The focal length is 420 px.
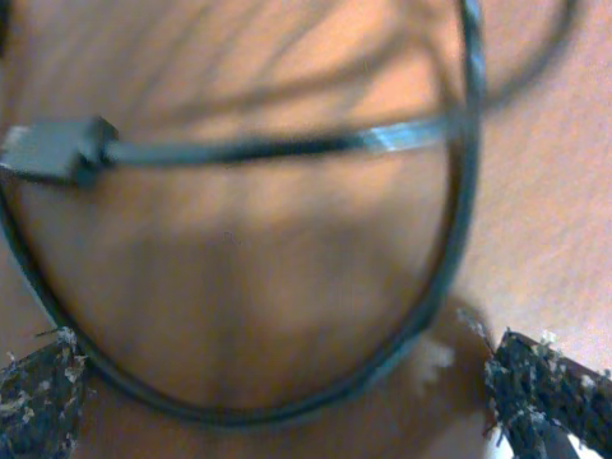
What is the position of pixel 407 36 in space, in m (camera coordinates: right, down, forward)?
(0.029, -0.055, 0.119)

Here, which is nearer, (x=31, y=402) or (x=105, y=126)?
(x=31, y=402)

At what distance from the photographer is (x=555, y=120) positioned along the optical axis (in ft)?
0.380

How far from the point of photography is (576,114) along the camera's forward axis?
0.117 m

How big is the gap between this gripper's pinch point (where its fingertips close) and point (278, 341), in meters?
0.010

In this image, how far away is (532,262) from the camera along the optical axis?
109mm

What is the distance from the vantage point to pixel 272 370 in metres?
0.100

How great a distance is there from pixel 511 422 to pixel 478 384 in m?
0.012

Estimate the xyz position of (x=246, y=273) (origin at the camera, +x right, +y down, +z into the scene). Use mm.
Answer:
(-15, 11, 104)

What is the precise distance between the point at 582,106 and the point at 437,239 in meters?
0.056

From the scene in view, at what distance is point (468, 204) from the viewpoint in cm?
11.1

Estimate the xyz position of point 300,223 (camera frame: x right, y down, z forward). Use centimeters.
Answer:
(-0.2, -0.1, 10.7)

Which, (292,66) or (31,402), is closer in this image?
(31,402)

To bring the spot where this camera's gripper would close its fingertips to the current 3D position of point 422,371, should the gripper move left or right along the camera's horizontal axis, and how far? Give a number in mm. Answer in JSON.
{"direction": "right", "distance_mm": 35}

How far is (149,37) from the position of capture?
11.5 centimetres

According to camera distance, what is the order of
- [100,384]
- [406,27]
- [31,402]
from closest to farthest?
[31,402] < [100,384] < [406,27]

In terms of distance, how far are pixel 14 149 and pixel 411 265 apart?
107mm

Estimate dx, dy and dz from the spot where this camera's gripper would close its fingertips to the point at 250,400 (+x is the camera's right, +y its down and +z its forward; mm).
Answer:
(-7, 7, 4)

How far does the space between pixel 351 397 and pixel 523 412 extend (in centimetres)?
3.6

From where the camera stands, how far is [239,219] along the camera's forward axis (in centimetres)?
10.7

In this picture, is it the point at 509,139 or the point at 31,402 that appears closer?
the point at 31,402

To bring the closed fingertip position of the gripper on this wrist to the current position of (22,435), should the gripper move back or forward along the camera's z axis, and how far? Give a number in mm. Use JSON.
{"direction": "back", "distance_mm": 23}

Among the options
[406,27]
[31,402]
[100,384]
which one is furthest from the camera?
[406,27]

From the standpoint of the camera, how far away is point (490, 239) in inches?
4.30

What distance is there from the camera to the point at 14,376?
0.074m

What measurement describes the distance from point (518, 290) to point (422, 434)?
4.3 cm
